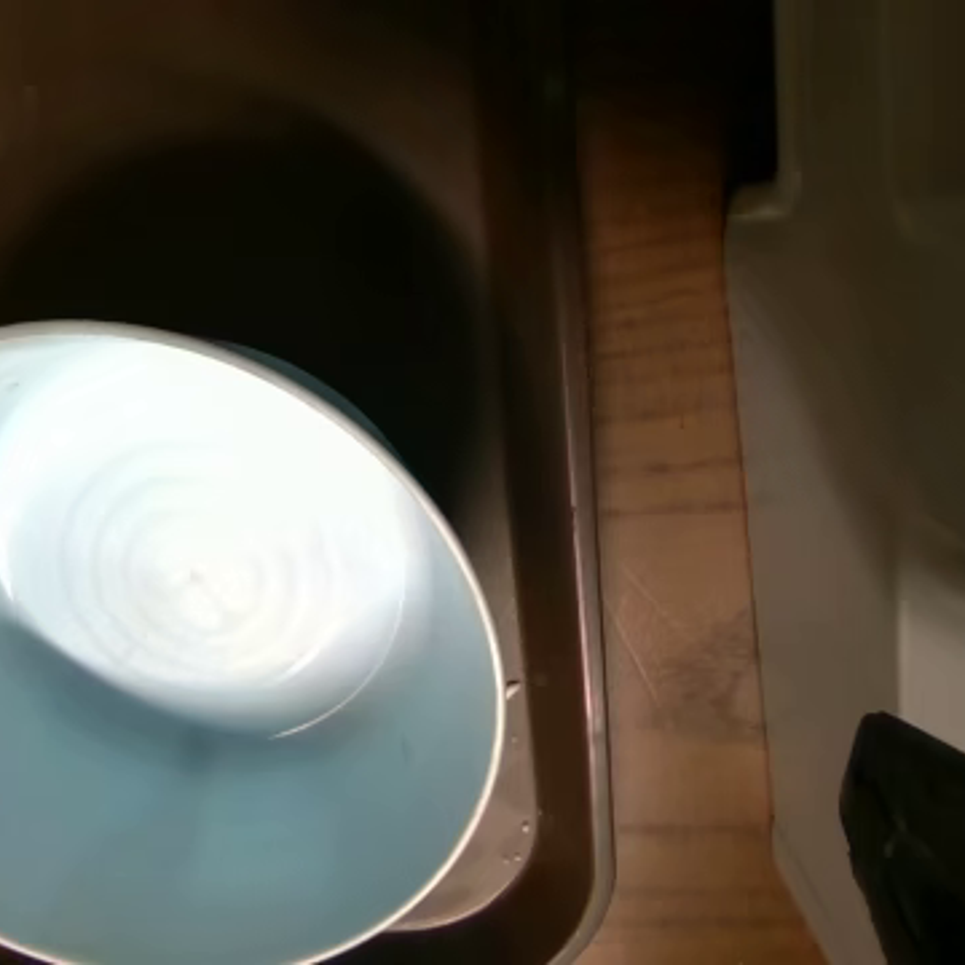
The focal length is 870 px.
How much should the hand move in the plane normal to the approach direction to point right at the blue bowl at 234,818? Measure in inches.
In the gripper's frame, pointing the fingers straight at the blue bowl at 234,818 calls for a shift of 1.3 in left and 2.6 in down.
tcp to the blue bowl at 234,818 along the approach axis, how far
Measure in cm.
The blue bowl at 234,818 is 6.0 cm ahead.
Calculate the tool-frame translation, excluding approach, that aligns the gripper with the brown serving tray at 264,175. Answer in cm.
It's 2.4 cm left and 5.6 cm up in the gripper's frame.
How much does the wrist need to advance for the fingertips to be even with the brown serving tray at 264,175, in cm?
Looks like 8.9 cm.
